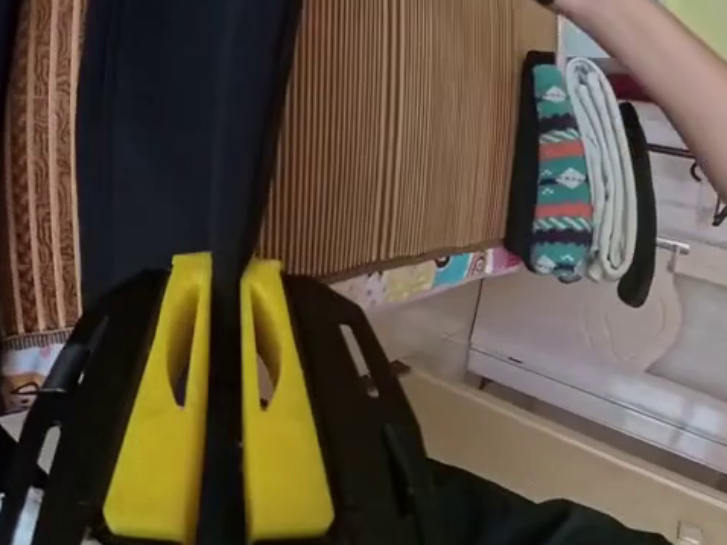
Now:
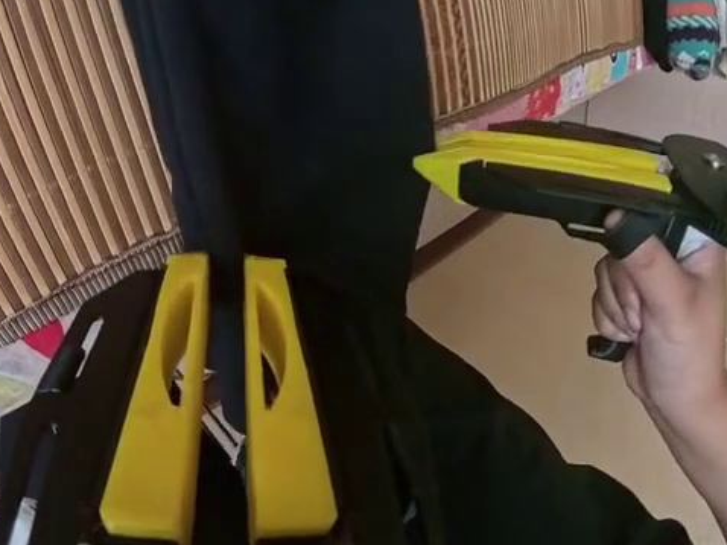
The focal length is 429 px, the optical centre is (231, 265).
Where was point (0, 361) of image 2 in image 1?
out of view
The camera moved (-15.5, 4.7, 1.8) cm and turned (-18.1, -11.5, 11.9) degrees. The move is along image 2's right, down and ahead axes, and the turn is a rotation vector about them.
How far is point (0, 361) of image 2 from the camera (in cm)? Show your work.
Match in image 1: out of view, so can't triangulate
Estimated depth ≈ 20.3 cm
